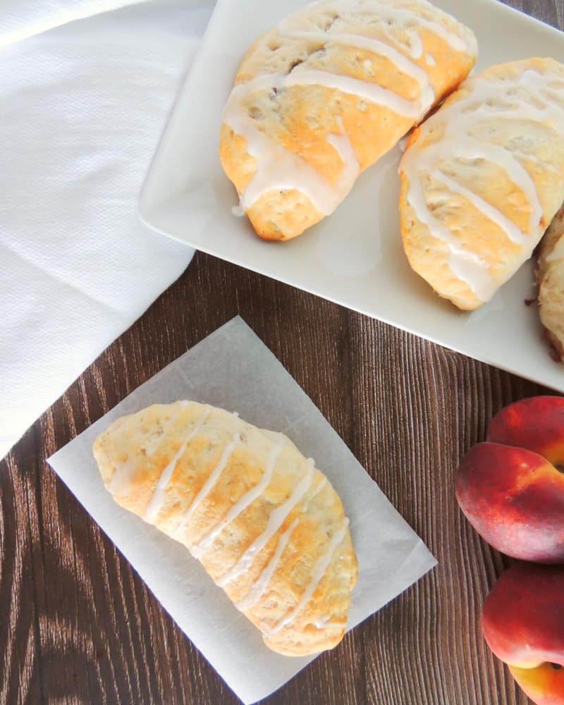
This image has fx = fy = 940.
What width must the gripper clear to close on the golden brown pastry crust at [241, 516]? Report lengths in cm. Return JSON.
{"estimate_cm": 5.9}
